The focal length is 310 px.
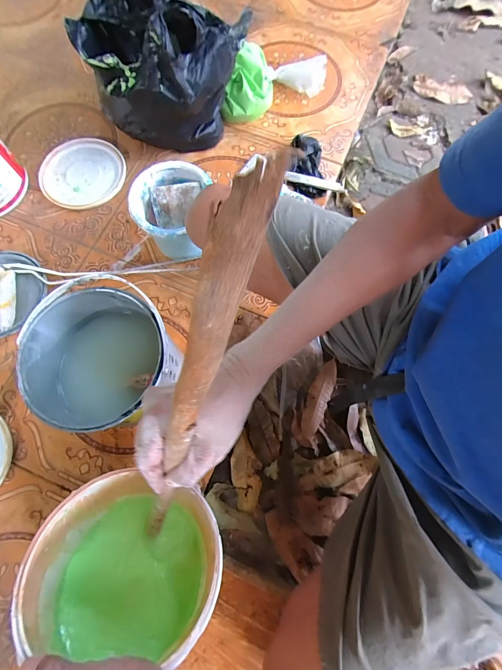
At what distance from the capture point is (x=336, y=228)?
36.8cm

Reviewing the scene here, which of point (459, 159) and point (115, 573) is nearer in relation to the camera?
point (459, 159)

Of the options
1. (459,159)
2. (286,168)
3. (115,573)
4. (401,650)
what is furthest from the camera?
(286,168)

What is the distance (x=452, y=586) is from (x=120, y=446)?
478 millimetres

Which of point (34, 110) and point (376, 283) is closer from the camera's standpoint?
point (376, 283)

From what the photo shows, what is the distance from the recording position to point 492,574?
0.967 ft

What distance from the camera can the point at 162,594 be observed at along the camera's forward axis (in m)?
0.409

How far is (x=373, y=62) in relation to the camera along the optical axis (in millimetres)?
790

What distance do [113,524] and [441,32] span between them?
136.1 centimetres

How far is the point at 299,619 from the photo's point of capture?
37.9cm

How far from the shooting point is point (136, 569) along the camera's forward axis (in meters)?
0.413

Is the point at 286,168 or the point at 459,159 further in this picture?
the point at 286,168

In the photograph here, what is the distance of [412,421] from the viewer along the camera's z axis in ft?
1.088

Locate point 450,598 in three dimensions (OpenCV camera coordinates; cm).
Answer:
(19.0, 25.1, 29.6)

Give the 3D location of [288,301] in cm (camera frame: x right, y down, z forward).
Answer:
(3.4, -3.0, 27.8)

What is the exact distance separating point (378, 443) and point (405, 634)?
18.0 cm

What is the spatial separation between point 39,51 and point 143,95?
0.590 metres

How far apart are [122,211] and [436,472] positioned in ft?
2.297

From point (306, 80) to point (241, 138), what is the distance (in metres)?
0.222

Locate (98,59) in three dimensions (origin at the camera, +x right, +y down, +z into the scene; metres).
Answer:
(-0.251, -0.452, 0.510)

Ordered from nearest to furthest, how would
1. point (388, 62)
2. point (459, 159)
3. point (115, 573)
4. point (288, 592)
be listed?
1. point (459, 159)
2. point (115, 573)
3. point (288, 592)
4. point (388, 62)

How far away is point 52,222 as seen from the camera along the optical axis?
653 millimetres

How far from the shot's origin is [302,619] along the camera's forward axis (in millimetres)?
379
